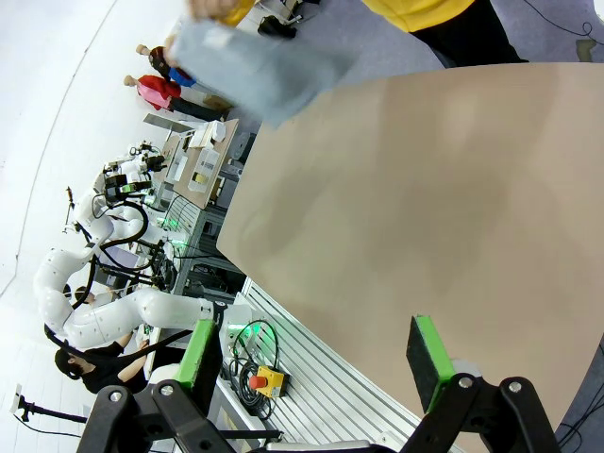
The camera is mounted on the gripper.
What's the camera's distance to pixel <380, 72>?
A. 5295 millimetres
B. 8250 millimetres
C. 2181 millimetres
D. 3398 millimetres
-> C.
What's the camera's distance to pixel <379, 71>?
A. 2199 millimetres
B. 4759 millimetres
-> A.
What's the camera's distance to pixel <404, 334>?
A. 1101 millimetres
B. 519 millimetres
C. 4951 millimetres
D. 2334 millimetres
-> B.
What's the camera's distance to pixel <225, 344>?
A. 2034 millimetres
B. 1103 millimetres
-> B.
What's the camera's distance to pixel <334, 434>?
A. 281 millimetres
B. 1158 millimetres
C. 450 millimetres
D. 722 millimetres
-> D.
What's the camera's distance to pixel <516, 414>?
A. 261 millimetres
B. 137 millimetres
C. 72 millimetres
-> C.
